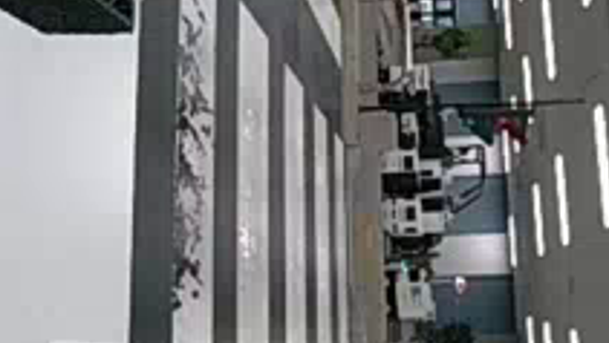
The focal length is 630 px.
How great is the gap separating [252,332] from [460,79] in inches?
534.40

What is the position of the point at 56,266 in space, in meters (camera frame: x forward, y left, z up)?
(1.731, 0.656, -0.255)

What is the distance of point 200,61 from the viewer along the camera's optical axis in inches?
113.16

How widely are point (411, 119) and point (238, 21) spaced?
6358 mm

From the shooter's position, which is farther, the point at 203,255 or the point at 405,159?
the point at 405,159

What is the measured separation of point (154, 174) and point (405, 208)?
733.2cm

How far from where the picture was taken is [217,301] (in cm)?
289.8

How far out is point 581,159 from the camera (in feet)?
23.70

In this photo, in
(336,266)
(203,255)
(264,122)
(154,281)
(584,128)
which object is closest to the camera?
(154,281)

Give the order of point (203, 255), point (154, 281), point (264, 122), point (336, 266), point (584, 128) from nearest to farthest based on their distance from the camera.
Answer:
point (154, 281)
point (203, 255)
point (264, 122)
point (336, 266)
point (584, 128)

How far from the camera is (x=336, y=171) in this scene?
6140 millimetres

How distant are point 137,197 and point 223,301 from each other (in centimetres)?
91.5

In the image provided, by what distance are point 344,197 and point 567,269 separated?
12.545ft

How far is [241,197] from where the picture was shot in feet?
10.80

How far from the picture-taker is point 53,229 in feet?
5.68

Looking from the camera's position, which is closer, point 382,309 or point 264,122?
point 264,122

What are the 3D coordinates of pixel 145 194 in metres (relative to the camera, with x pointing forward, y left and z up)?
(2.284, 0.556, -0.083)

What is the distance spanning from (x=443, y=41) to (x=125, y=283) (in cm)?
1469.3

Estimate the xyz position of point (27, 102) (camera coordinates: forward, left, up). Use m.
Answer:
(1.652, 0.692, 0.174)

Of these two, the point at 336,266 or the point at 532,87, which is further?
the point at 532,87

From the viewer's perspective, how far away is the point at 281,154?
4.12 m

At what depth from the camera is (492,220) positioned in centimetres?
1532.1

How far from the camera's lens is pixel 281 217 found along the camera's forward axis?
402.9 centimetres
